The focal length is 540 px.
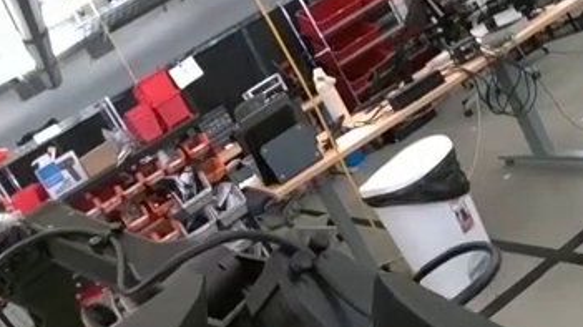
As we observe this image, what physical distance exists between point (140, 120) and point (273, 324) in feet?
6.777

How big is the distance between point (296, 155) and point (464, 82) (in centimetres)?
83.9

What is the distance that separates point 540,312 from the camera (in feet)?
6.543

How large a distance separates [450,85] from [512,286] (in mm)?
908

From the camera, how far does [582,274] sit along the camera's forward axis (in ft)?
6.862

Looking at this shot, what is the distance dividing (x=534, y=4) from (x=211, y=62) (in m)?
2.980

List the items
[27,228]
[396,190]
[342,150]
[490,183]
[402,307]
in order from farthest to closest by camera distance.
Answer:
[490,183] → [342,150] → [396,190] → [27,228] → [402,307]

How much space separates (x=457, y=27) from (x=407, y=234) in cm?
145.5

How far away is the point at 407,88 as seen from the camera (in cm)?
259.5

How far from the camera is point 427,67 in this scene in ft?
9.525

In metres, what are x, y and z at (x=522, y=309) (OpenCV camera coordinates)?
(0.859, 0.551, 2.065)

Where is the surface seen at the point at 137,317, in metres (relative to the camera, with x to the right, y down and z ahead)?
(-0.023, 0.023, 0.078)

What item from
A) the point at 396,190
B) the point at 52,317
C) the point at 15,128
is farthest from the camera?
the point at 15,128

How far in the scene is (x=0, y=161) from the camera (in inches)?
145.90

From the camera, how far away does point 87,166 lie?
2198 millimetres

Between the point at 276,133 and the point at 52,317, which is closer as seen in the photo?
the point at 52,317

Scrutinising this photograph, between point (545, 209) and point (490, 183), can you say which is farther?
point (490, 183)

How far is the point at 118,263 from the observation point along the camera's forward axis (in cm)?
39.5

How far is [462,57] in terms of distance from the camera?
107.56 inches

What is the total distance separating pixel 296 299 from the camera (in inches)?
12.27

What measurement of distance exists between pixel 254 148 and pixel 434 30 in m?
1.498

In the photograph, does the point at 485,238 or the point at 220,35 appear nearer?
the point at 485,238

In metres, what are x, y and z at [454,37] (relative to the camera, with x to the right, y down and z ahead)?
(0.877, -0.683, 3.090)
